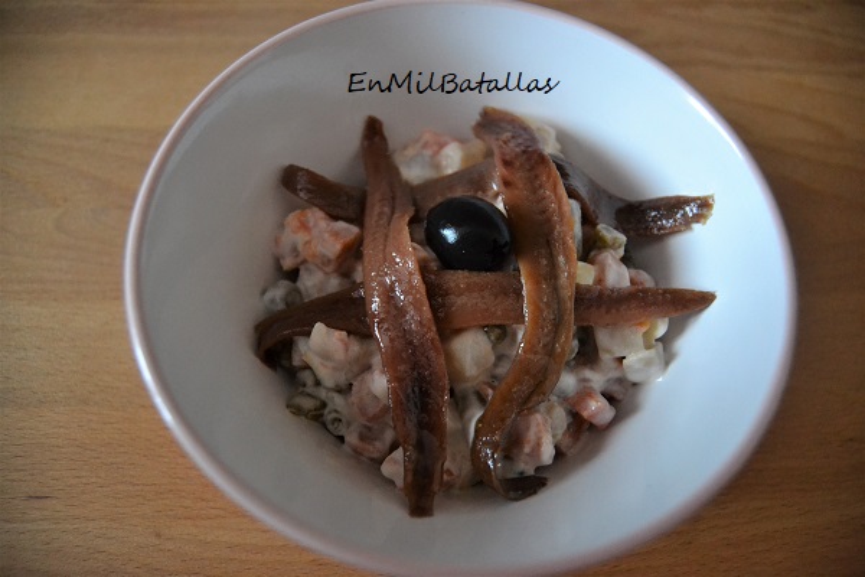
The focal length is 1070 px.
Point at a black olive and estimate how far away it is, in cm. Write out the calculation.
Location: (469, 234)
Opposite edges: (427, 214), (511, 256)
Size in the image = √((511 - 427)² + (256 - 214)²) = 94 px
Real size ≈ 1.9 cm
Depth = focal length × real size / size in the image = 1070 × 1.9 / 94 = 21.6 cm
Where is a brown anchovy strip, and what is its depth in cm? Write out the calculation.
Location: (476, 305)
Opposite edges: (255, 326), (714, 296)
Size in the image = √((714 - 255)² + (326 - 296)²) = 460 px
Real size ≈ 9.4 cm
Depth = focal length × real size / size in the image = 1070 × 9.4 / 460 = 21.9 cm
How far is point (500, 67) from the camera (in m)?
0.251
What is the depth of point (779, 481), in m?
0.224
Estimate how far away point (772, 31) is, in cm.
28.7
